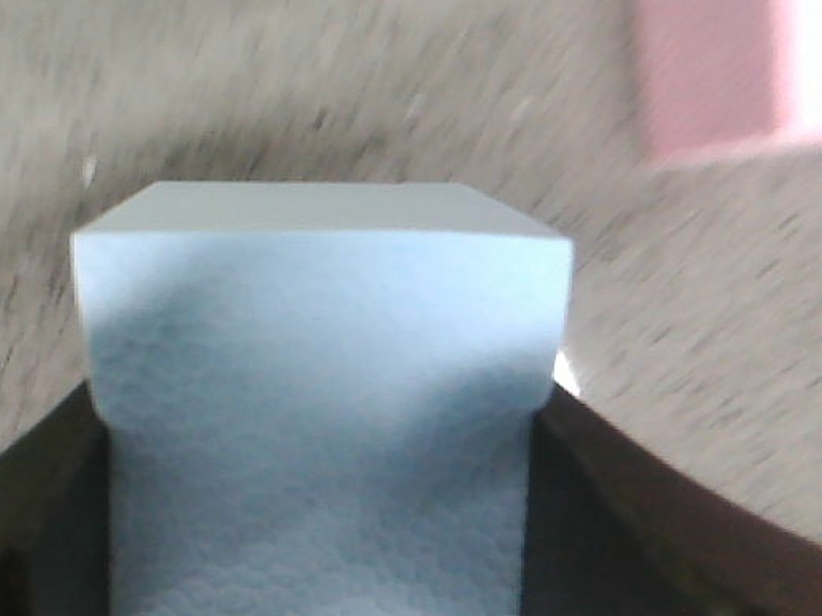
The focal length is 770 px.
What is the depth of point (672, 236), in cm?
22.3
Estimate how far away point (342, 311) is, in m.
0.09
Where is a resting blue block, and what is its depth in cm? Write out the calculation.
Location: (320, 357)
Opposite edges: (102, 416), (529, 416)
Span in pixels = 529 − 102 = 427 px
Real span ≈ 5.2 cm
Distance from the camera = focal length × real span ÷ span in pixels = 770 × 5.2 ÷ 427 = 9.4 cm
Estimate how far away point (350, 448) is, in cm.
9.5
